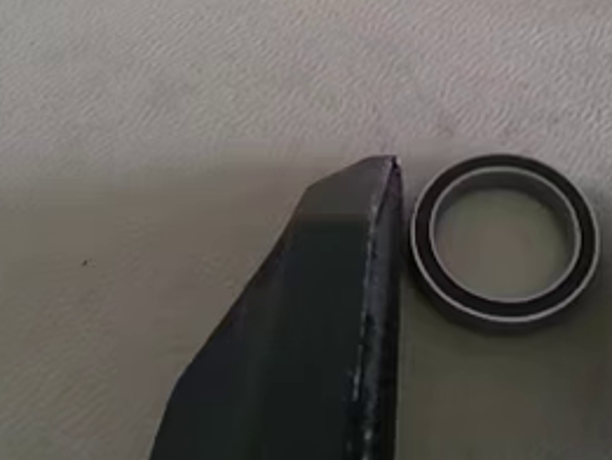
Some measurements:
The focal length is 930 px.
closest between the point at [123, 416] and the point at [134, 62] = the point at [123, 416]
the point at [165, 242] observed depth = 0.10 m
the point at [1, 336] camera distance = 0.10 m
